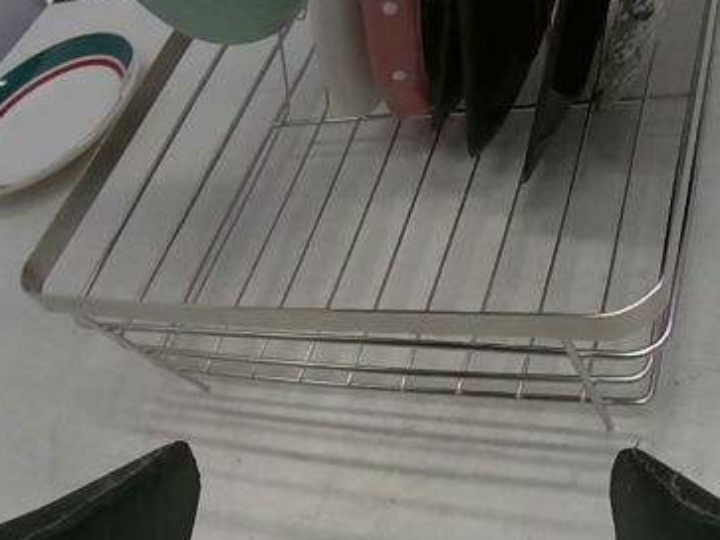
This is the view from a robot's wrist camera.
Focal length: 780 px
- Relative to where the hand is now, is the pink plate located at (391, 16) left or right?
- Left.
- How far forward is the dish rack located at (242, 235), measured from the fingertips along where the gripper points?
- 31.7 centimetres.
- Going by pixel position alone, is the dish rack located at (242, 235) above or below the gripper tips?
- Above.
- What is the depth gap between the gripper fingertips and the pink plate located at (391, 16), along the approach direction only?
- 29.8 centimetres.
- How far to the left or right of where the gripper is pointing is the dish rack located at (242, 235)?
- Left by 12.3 centimetres.
